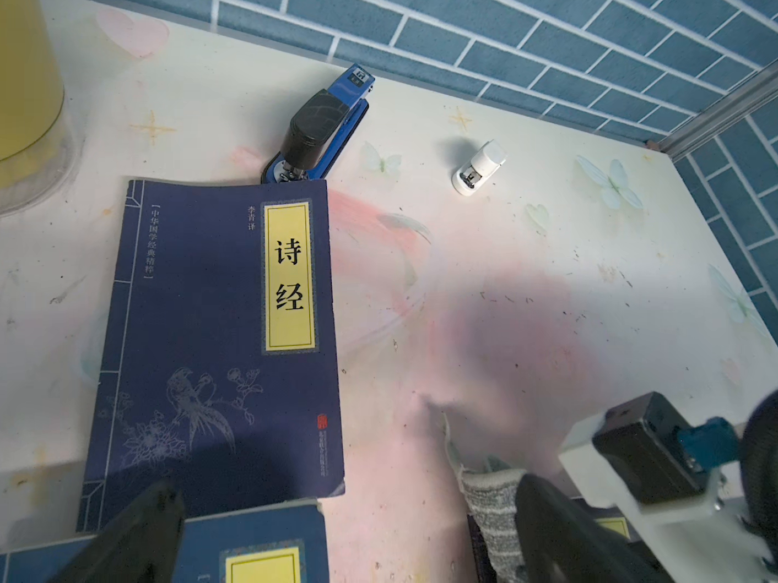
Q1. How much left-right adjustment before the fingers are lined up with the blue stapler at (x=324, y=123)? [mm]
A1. Left by 16 mm

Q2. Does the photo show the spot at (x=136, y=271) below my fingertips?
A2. No

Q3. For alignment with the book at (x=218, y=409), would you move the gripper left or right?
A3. Left

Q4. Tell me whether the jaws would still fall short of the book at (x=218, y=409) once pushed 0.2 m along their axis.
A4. No

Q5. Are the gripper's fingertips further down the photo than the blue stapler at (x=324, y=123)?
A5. Yes

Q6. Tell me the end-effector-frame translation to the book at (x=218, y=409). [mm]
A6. Left by 72 mm, down by 67 mm, forward by 89 mm

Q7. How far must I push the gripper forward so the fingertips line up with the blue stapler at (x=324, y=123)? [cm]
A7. Approx. 21.0 cm

